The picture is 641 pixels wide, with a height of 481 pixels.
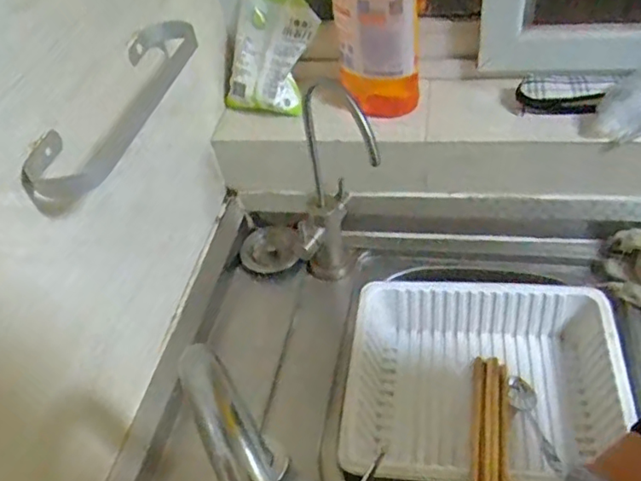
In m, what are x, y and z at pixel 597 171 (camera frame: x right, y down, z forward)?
(0.330, -0.082, 0.666)

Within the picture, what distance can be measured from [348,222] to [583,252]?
11.99 inches

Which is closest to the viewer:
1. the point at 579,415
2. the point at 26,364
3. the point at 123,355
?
the point at 26,364

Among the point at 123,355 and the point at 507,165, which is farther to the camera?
the point at 507,165

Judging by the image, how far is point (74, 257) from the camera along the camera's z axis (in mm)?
488

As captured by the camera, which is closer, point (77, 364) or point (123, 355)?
point (77, 364)

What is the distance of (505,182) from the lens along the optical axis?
0.697 metres

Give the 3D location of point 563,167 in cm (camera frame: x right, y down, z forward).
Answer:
(29.0, -8.7, 67.0)

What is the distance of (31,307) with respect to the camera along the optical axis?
443mm

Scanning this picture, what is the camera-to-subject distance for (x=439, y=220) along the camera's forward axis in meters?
0.750

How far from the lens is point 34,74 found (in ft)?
1.428

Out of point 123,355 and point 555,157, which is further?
point 555,157

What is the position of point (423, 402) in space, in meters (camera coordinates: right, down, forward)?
(0.127, 0.201, 0.706)

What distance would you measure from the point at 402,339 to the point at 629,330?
0.893 ft

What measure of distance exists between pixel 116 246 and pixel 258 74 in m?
0.295

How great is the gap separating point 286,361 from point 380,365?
11.5cm

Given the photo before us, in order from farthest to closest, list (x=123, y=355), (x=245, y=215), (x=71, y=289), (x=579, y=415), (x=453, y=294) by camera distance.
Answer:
(x=245, y=215) → (x=453, y=294) → (x=579, y=415) → (x=123, y=355) → (x=71, y=289)

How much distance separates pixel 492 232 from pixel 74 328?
50.3 centimetres

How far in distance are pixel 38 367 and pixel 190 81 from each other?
0.385 metres

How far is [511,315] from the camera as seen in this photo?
71.1cm

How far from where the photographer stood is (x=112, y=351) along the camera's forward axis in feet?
1.776

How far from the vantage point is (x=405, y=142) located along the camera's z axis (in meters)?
0.693

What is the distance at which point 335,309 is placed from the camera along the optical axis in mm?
742
